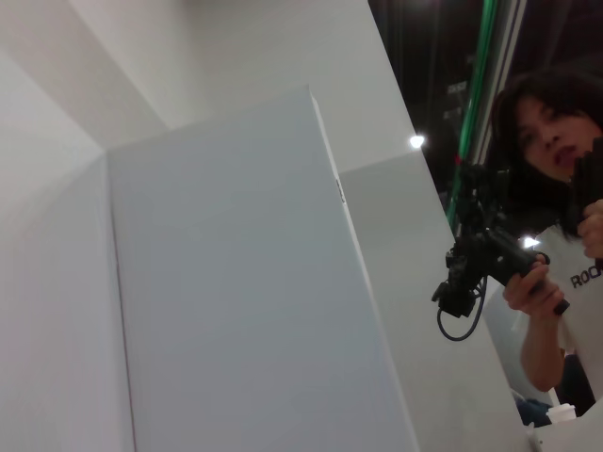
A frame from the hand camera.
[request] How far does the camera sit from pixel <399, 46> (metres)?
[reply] about 5.377 m
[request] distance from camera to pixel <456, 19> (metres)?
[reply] about 5.092 m
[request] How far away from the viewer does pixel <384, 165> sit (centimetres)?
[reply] about 229.6 cm
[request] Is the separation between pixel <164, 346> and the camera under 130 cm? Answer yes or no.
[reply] yes
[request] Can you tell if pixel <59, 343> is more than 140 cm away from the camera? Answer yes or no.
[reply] no
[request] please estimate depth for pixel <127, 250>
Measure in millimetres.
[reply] about 953 mm
